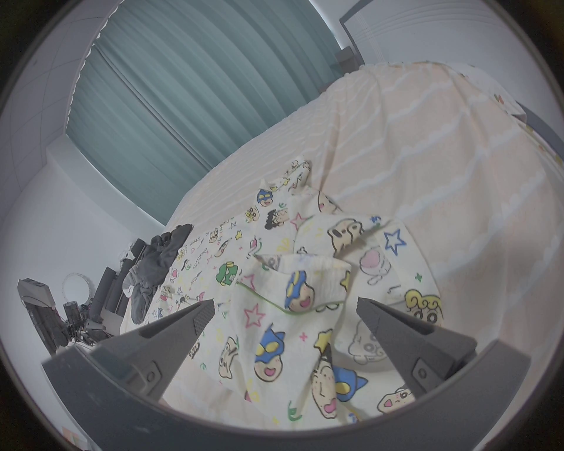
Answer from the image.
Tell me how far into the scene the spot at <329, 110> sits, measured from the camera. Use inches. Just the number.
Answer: 16.7
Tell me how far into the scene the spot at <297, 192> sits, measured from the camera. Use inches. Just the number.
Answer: 10.1
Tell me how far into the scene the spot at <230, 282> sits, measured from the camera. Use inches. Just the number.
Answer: 9.7
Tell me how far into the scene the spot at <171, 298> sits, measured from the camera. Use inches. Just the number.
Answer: 13.4
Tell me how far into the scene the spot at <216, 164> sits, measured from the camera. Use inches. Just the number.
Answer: 63.5
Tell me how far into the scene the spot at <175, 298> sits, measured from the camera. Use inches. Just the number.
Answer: 11.9
